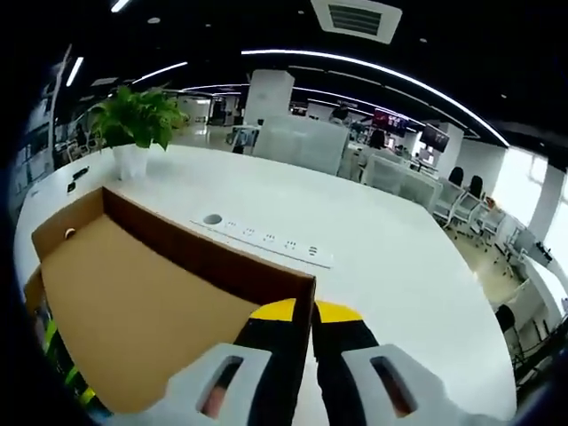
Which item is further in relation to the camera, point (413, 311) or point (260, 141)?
point (260, 141)

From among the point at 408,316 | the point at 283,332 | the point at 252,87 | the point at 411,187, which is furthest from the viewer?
the point at 252,87

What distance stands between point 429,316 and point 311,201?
1.382 feet

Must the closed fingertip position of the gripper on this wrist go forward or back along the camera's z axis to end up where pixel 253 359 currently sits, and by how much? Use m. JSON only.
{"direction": "back", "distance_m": 0.077}

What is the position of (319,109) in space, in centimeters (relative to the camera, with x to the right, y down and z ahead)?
(53.9, -294.4, 455.6)

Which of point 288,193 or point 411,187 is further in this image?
point 411,187

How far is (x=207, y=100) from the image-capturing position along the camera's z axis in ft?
13.882

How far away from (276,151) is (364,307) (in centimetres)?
88.1

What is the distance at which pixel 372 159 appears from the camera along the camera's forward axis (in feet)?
3.101

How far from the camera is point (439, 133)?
7.517 feet

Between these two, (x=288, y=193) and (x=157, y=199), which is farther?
(x=288, y=193)

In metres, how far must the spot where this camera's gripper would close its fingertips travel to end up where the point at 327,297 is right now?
0.142

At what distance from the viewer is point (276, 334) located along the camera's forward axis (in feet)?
0.228

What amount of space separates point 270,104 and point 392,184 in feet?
15.861

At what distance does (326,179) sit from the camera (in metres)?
0.767

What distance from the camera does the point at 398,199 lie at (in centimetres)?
76.8

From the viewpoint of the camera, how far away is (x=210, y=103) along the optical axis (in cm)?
432.5

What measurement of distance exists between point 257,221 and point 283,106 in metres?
5.233

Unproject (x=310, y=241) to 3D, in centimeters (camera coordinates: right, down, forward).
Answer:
(2.1, 5.1, 36.4)

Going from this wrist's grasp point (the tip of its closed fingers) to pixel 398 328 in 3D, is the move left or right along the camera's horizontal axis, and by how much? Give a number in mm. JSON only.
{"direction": "right", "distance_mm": 132}

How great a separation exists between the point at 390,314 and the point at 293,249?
0.660ft

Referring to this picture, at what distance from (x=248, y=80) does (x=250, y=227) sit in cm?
549.9

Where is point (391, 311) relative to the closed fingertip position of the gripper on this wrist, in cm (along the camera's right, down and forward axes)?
(13.2, 9.3, 11.1)

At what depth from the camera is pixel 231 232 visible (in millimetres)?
338

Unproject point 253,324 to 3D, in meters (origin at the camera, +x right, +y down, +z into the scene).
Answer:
(-0.022, 0.051, 0.075)

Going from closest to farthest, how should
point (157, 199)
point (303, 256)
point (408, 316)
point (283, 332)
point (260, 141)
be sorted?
point (283, 332) < point (408, 316) < point (303, 256) < point (157, 199) < point (260, 141)

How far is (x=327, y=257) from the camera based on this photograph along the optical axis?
0.331 m
